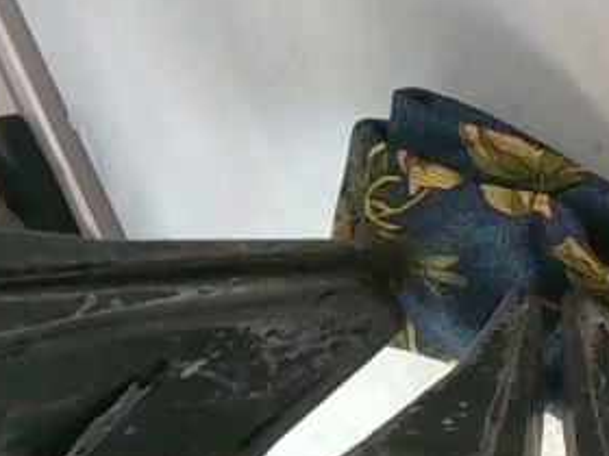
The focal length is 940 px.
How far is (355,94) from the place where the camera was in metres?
0.198

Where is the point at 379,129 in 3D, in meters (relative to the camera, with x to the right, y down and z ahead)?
(0.014, -0.017, 0.167)

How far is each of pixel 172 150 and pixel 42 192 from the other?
0.085 m

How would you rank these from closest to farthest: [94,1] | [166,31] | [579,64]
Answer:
1. [579,64]
2. [166,31]
3. [94,1]

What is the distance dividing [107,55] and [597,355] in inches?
8.38

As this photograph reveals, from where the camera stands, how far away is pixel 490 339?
116mm

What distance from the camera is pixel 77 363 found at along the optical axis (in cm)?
14.5

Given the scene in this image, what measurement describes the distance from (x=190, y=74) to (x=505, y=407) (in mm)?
176

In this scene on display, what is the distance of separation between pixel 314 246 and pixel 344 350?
1.8cm

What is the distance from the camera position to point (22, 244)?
156 millimetres

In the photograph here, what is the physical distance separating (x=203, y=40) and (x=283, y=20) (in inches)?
1.42

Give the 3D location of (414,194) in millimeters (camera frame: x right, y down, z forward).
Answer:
(18, -6, 157)

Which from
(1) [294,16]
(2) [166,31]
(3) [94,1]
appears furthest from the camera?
(3) [94,1]

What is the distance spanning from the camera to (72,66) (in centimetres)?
31.2

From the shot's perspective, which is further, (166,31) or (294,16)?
(166,31)

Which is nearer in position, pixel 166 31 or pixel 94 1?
pixel 166 31

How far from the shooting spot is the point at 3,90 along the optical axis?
1.197ft

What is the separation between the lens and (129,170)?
29.9 centimetres

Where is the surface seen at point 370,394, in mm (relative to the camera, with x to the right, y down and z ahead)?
(16, 39, 223)

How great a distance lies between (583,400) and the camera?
94 millimetres

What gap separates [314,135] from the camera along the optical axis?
215 mm

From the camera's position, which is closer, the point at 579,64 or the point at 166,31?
the point at 579,64

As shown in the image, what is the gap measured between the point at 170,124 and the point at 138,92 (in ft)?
0.058
